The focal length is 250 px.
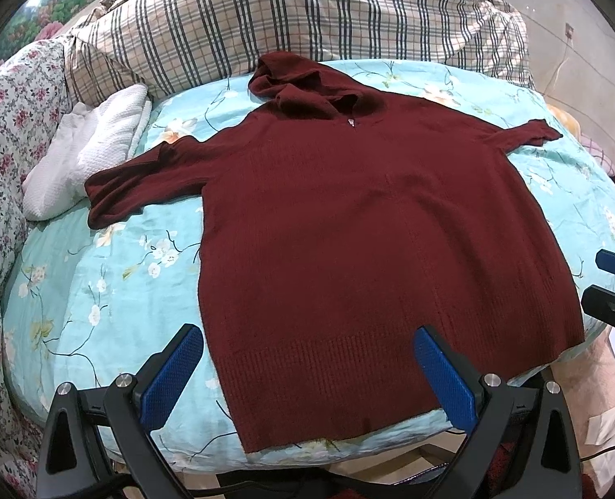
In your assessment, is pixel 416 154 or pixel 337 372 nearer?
pixel 337 372

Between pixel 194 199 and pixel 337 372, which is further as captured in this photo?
pixel 194 199

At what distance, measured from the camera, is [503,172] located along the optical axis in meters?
0.278

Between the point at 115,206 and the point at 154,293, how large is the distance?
205 millimetres

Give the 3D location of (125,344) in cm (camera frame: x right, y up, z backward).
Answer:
(-19.7, -10.2, -21.0)

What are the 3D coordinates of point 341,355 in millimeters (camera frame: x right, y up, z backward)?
(27, -84, -187)

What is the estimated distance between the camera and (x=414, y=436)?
16.6cm

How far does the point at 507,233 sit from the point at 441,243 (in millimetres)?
95

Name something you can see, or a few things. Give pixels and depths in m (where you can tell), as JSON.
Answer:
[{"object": "bed", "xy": [120, 273], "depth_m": 0.264}, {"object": "white folded cloth", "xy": [88, 154]}]

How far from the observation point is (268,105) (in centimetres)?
43.0

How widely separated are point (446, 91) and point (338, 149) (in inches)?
15.60

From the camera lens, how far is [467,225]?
9.81 inches

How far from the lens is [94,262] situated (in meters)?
0.275

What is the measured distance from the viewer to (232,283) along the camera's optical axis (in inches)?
9.00

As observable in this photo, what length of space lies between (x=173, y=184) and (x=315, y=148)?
0.711 ft

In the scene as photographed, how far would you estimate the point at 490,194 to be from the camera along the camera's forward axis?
267 mm

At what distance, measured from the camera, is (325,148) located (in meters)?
0.353
